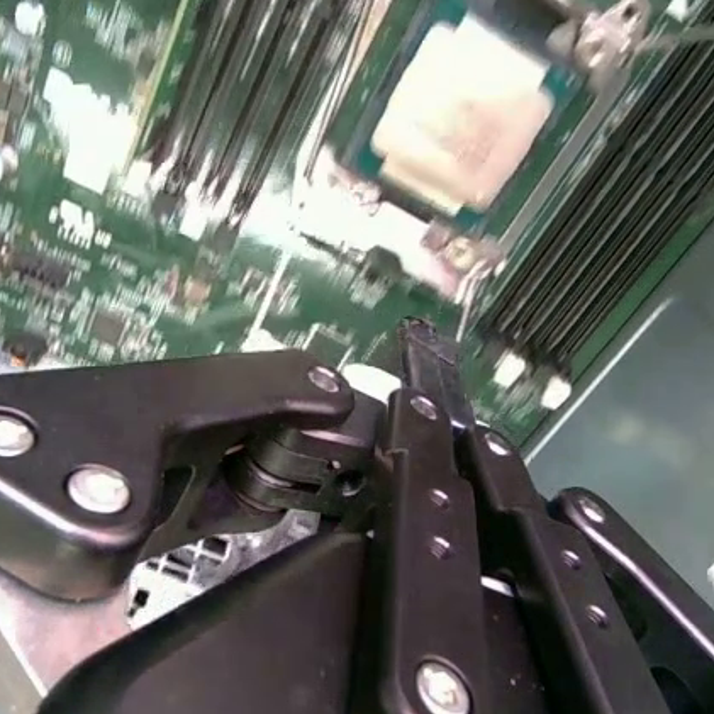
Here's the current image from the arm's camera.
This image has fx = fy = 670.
Q1. For my lab report, what is the width of the cpu?
A1. Around 4.3 centimetres.

Q2. What distance separates the cpu at (462,109) from the glossy green circuit board at (46,221)?
A2. Around 13.8 centimetres.

Q3. Find the distance between the glossy green circuit board and the camera.
A3. Around 22.0 centimetres.

